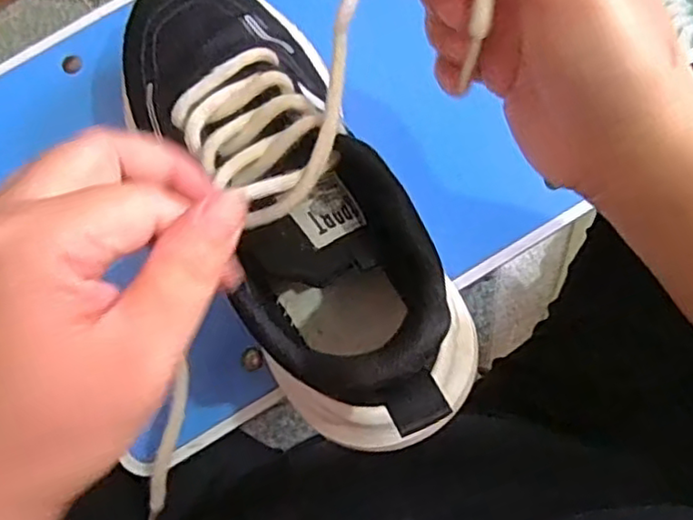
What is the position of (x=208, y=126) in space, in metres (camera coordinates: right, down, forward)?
(-0.058, -0.056, 0.276)

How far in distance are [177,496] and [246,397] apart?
83 mm

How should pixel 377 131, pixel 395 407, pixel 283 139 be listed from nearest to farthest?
1. pixel 395 407
2. pixel 283 139
3. pixel 377 131

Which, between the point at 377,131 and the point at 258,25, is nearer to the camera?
the point at 258,25

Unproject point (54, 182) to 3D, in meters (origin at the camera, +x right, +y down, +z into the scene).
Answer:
(-0.083, -0.022, 0.185)

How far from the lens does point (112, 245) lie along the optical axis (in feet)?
0.57

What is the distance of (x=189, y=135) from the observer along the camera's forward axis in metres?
0.28

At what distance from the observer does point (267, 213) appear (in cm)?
25.5

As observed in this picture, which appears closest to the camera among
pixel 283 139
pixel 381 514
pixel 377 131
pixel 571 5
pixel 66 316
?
pixel 66 316

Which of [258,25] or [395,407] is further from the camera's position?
[258,25]

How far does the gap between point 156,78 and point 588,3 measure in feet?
0.63

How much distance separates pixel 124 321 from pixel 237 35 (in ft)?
0.57

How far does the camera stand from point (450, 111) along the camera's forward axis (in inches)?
13.49

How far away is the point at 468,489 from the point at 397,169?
0.17 metres

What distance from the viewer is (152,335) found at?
0.560 feet

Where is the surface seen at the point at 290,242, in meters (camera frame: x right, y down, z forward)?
(-0.023, -0.007, 0.265)

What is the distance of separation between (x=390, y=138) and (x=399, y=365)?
0.17 m

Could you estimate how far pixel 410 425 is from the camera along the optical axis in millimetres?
225

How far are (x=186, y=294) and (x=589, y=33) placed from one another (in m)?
0.14

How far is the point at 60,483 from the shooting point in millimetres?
172

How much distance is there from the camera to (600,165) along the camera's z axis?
8.79 inches

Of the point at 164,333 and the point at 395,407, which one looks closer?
the point at 164,333

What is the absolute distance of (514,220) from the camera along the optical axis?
339 millimetres
